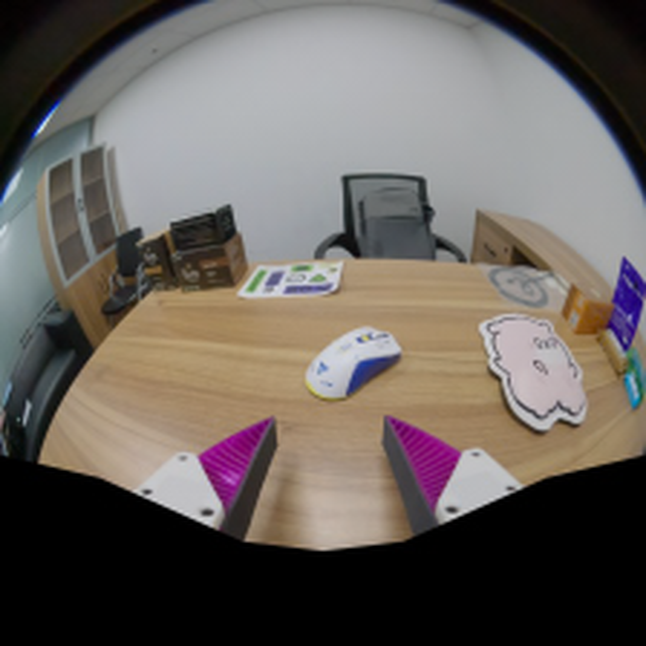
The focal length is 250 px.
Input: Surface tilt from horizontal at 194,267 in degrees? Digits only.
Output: 89
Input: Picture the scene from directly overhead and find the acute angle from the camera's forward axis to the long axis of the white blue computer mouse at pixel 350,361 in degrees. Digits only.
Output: 61
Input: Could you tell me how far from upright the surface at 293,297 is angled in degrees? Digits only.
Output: 90
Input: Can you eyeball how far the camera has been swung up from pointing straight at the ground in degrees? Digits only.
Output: 53
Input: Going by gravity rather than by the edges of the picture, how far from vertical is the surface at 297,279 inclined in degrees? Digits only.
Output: 90
